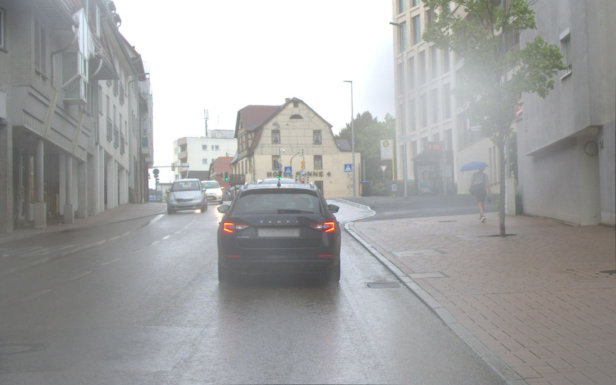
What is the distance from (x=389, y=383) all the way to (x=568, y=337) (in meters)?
2.79

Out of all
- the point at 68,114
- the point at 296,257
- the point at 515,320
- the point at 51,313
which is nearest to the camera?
the point at 515,320

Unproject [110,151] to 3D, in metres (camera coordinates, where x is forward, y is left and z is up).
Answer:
(51.95, 9.23, 1.74)

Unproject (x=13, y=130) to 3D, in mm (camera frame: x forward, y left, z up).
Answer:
(34148, 9073, 1787)

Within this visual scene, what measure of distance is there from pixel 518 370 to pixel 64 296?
789 centimetres

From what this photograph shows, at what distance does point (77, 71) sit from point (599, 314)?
106ft

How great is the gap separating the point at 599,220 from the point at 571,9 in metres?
5.52

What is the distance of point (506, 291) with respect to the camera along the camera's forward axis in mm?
14418

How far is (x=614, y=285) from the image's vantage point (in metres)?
14.4

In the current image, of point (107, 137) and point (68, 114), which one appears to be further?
point (107, 137)

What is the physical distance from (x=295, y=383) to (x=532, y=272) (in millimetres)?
9123

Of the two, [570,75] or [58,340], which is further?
[570,75]

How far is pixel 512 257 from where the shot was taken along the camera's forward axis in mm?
19411

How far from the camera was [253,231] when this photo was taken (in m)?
14.9

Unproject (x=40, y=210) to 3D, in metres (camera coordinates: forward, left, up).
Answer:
(44.46, 10.73, -0.89)

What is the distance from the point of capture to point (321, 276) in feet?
50.5

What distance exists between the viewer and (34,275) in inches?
735

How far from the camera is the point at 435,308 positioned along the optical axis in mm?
13140

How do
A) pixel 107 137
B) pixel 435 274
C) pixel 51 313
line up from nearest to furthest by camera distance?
pixel 51 313
pixel 435 274
pixel 107 137

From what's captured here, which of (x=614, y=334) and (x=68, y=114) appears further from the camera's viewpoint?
(x=68, y=114)

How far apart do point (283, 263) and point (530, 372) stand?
6360mm

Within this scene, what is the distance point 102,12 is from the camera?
4616cm

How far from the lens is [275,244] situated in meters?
14.8
